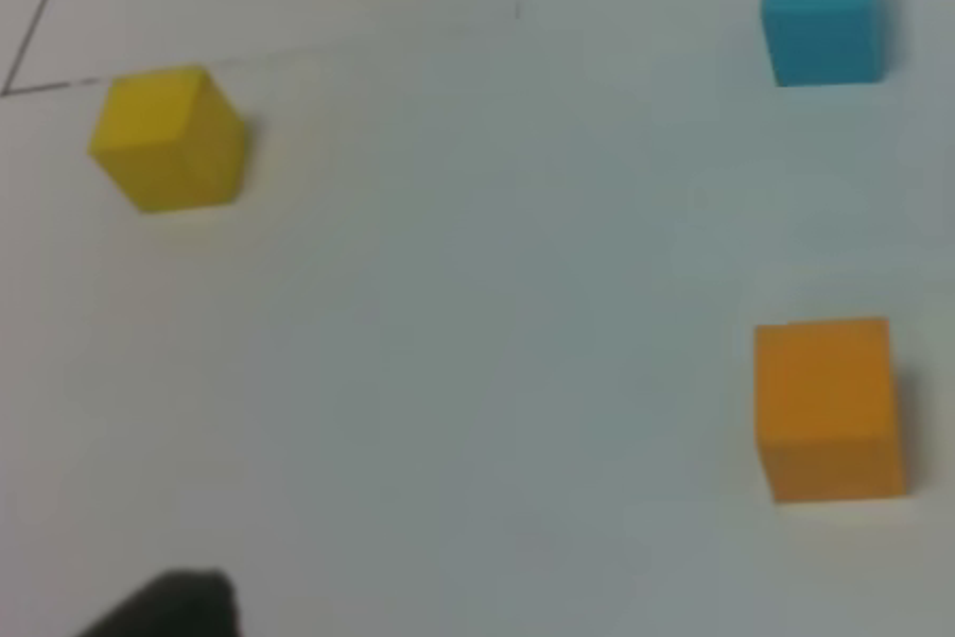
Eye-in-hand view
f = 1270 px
width of the yellow cube @ (x=168, y=141): 60 millimetres
the orange cube @ (x=828, y=438) width: 39 millimetres
estimated depth of the orange cube @ (x=828, y=438): 356 millimetres
